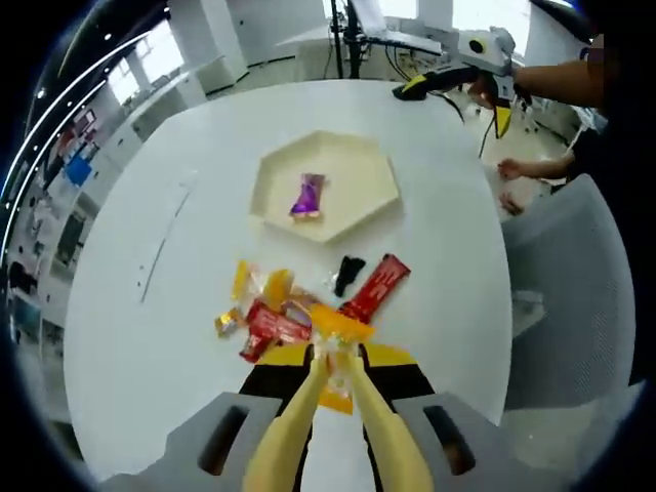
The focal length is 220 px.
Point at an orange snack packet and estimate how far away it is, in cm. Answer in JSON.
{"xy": [337, 326], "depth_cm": 14.0}
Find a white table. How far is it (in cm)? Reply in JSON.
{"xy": [451, 267], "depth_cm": 24.6}
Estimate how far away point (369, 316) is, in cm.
22.2
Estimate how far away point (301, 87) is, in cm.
52.4
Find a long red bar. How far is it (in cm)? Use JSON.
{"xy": [375, 288], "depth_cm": 23.2}
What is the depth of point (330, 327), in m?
0.139
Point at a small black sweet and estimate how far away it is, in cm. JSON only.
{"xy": [349, 273], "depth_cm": 25.0}
